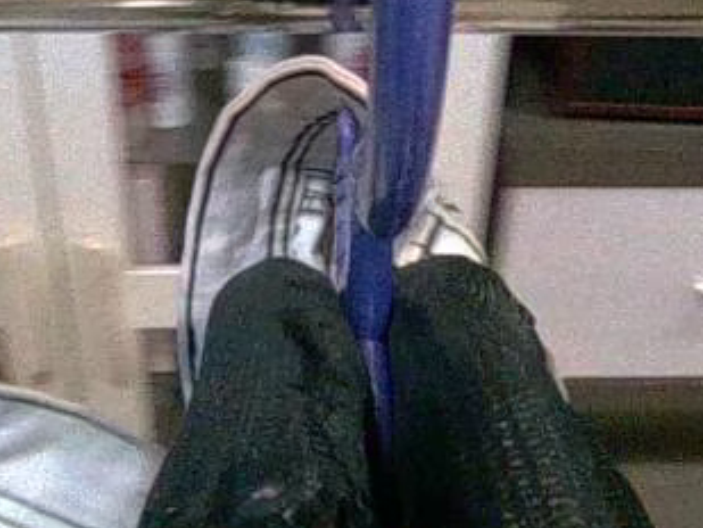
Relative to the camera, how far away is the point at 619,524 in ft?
0.21

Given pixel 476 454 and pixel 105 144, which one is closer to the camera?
pixel 476 454

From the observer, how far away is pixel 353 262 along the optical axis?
0.09 m

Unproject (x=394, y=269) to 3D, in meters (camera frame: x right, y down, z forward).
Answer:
(0.004, 0.000, 0.087)

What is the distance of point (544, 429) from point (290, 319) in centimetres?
2.4

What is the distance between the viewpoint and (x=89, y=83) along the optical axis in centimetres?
70.9

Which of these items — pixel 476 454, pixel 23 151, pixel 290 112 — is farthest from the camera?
pixel 23 151

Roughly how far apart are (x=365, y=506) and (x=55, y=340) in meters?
0.81

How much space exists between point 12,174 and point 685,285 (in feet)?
1.89

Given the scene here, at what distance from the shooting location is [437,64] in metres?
0.07

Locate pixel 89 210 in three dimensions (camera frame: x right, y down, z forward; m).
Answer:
(-0.224, -0.046, 0.769)

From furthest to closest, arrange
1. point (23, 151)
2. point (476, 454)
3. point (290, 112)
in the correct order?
point (23, 151) → point (290, 112) → point (476, 454)

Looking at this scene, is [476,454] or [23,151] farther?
[23,151]

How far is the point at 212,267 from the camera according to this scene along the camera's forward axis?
15.9 cm

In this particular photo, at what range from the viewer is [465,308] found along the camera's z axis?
0.08 meters

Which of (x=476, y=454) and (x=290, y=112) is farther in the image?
(x=290, y=112)

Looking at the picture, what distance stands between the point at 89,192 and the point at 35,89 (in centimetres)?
9.8

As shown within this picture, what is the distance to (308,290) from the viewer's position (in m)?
0.08

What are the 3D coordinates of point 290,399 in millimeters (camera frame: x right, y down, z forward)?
(-5, 10, 69)

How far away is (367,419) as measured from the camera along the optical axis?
75 mm

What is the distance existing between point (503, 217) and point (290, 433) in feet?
2.25

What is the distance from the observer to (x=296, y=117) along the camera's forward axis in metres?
0.15
